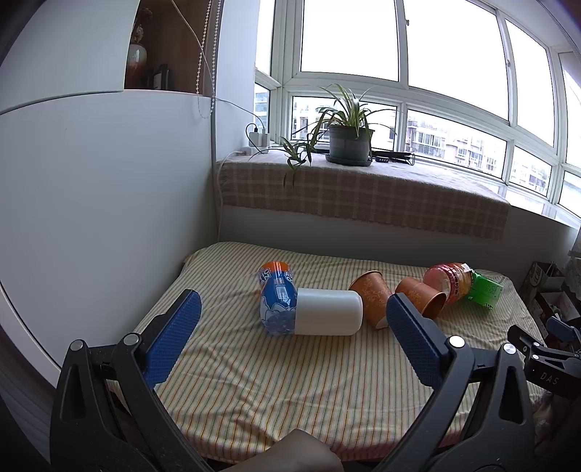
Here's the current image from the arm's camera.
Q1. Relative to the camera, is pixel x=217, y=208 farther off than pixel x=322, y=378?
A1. Yes.

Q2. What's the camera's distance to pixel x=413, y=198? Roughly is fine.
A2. Approximately 53 centimetres.

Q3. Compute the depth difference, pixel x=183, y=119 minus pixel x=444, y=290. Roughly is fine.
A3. Approximately 12 centimetres.

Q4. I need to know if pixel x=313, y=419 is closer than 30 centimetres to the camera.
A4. Yes.

